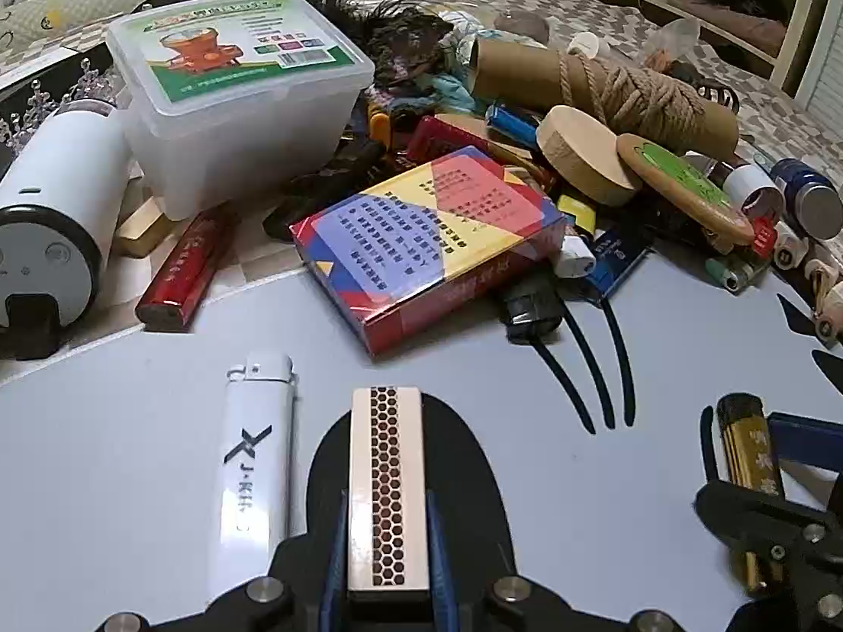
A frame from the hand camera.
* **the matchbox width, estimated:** 1.8cm
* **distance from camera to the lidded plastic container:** 14.2cm
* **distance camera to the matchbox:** 10.9cm
